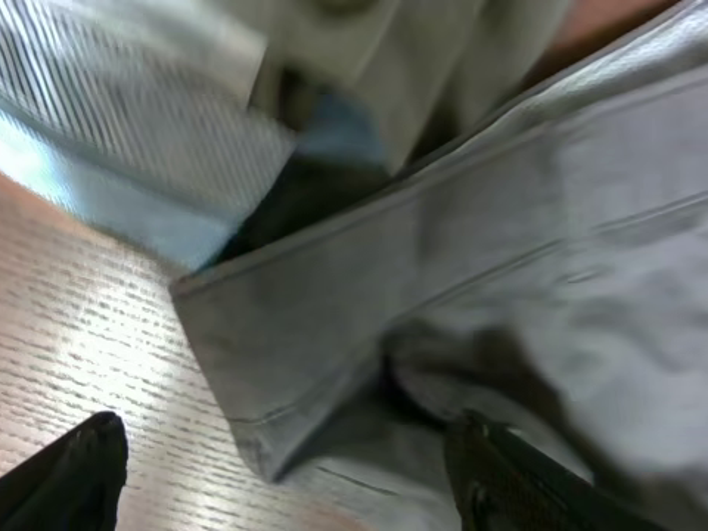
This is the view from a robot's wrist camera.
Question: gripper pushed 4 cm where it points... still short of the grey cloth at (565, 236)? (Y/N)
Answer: Y

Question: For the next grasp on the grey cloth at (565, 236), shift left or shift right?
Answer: right

